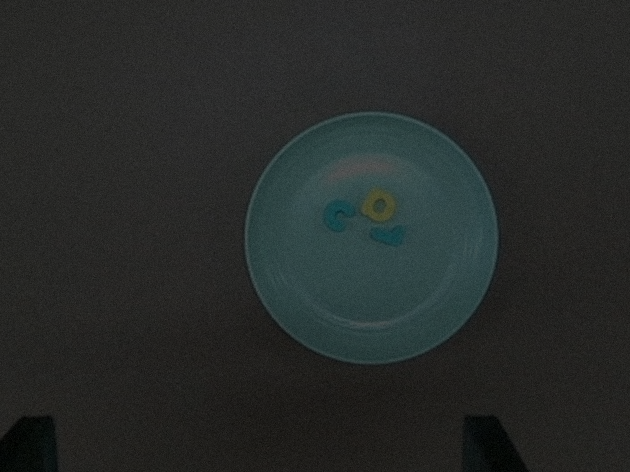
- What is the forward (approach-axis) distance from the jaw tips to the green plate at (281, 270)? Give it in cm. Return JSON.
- {"result_cm": 38.5}
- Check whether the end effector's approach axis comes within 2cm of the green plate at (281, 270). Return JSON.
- {"result": false}
